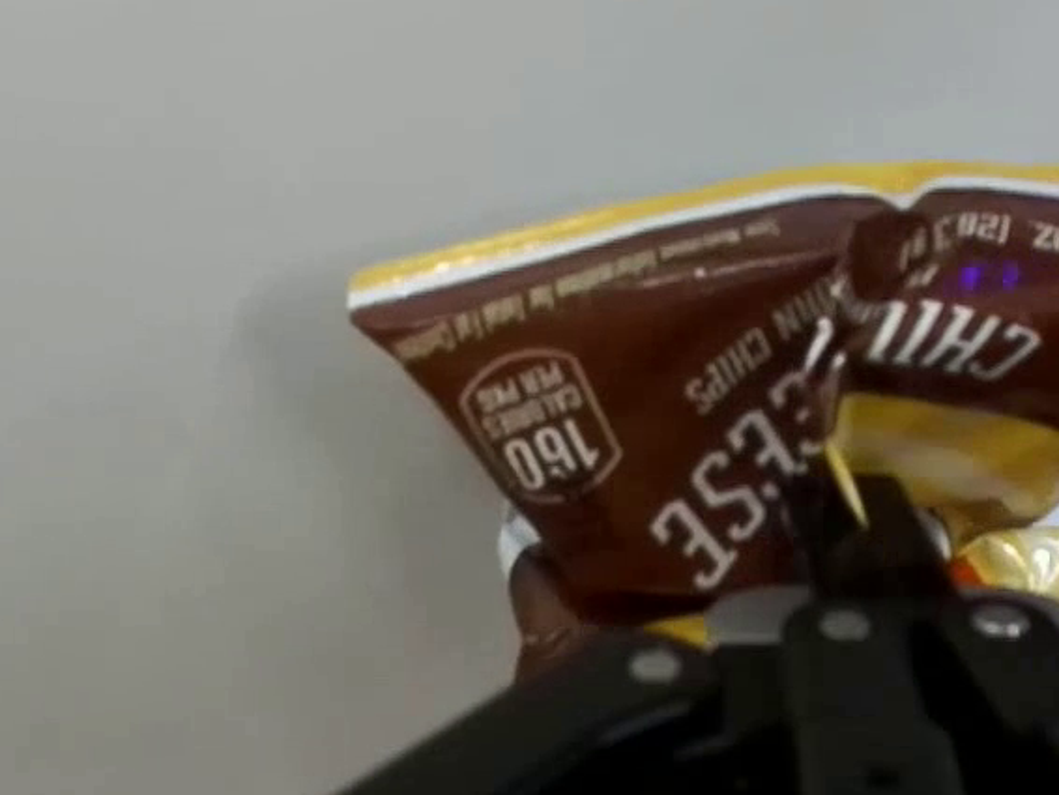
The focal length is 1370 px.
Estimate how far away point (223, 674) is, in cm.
21.5
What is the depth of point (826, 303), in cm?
15.2
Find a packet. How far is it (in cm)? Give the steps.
Position in the image: (603, 356)
Edge pixels: (834, 167), (917, 499)
Apparent size = √((917 - 834)² + (499 - 167)²) = 342 px
Real size ≈ 4.1 cm
Distance from the camera = focal length × real size / apparent size = 1370 × 4.1 / 342 = 16.4 cm
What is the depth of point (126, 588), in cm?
21.2
